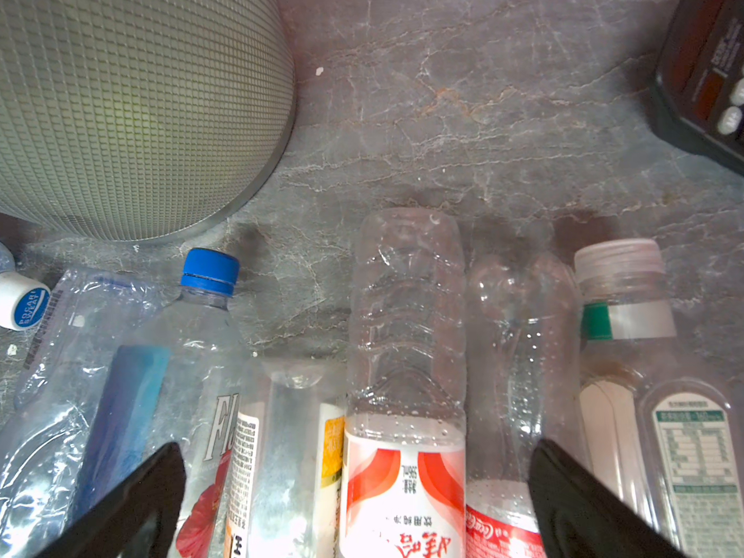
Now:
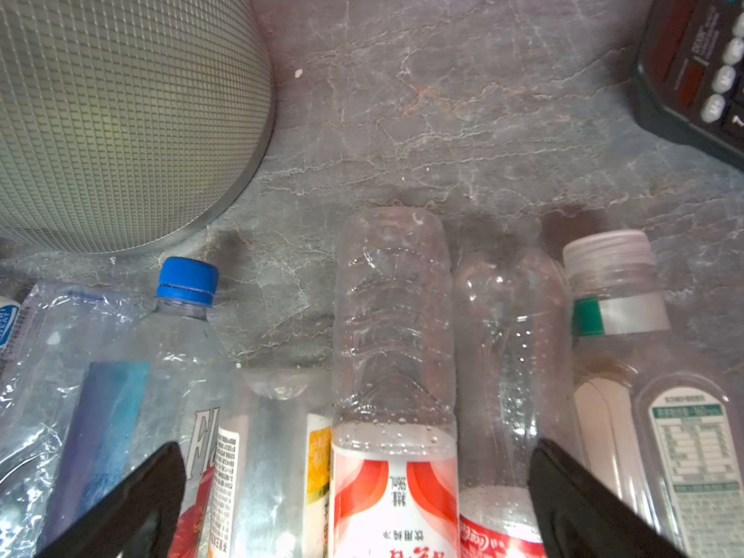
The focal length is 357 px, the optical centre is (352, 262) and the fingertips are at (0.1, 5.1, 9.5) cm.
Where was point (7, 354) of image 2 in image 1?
[40, 334]
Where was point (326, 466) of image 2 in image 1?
[339, 453]
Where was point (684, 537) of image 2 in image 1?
[681, 535]
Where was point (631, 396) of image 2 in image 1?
[635, 399]
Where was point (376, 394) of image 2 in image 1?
[390, 387]
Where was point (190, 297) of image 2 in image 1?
[212, 287]
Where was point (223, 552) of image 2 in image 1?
[242, 529]
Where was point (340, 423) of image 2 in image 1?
[355, 413]
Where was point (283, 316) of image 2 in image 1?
[298, 308]
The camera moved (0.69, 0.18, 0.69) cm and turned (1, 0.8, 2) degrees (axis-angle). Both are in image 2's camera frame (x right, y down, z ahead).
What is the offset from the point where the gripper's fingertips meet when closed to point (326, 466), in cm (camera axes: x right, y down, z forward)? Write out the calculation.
Same point in image 1: (339, 453)
Lens distortion: small
Without the rotation = (339, 453) rotated by (-1, -0.8, -2) degrees = (341, 462)
Shift in x = 341 - 326 = 15 px
Pixels from centre = 341 - 352 = -11 px
Depth = (focal length * move right - pixels from centre * move ahead) / shift = (357 * 0.69 - (-11) * 0.69) / 15 = (246.33 - (-7.59)) / 15 = 253.92 / 15 = 16.9 cm
Right of the camera ≈ -1.2 cm
Down from the camera ≈ 9.0 cm
Offset = (right, down, depth) - fingertips = (-1.2, 9.0, 16.9) - (0.1, 5.1, 9.5) = (-1.3, 3.9, 7.4) cm
Between the fingers? no
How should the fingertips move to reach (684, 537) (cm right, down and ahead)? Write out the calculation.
Same point in image 1: (681, 535)
Lens distortion: small
Without the rotation = (681, 535) rotated by (-1, -0.8, -2) degrees = (686, 530)
Shift in y = 530 - 537 = -7 px, too small to triangulate
Depth by eye ≈ 14.4 cm
Right of the camera ≈ 13.5 cm
Down from the camera ≈ 10.4 cm
Offset = (right, down, depth) - fingertips = (13.5, 10.4, 14.4) - (0.1, 5.1, 9.5) = (13.4, 5.3, 4.9) cm
Between the fingers? no
